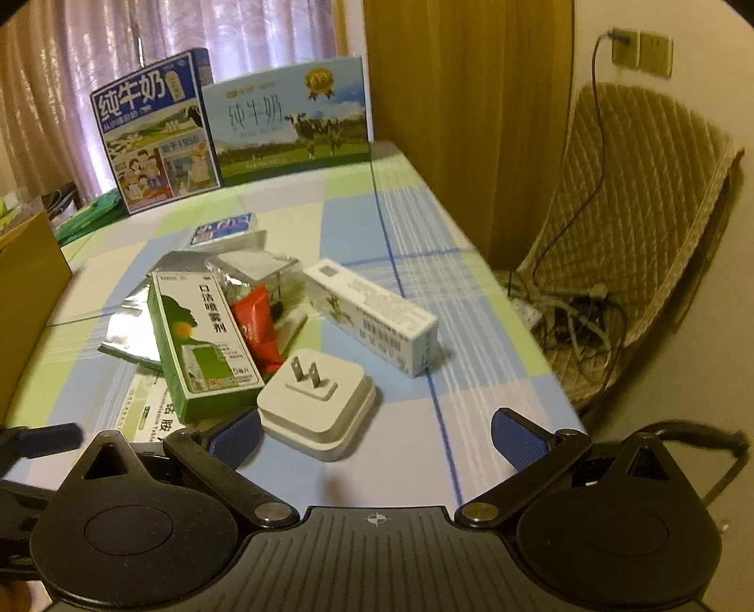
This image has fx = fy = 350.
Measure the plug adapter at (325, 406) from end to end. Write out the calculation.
Real span ≈ 6.3 cm
Edge pixels: (272, 376), (359, 425)
Span in the image = sqrt((359 - 272)^2 + (425 - 376)^2) = 100 px
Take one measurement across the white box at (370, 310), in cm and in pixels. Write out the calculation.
Real span ≈ 4.5 cm
Edge pixels: (355, 337), (383, 288)
Span in the image = sqrt((383 - 355)^2 + (337 - 288)^2) = 56 px
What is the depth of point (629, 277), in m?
0.540
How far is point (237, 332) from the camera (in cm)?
23.8
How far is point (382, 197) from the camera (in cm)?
47.5
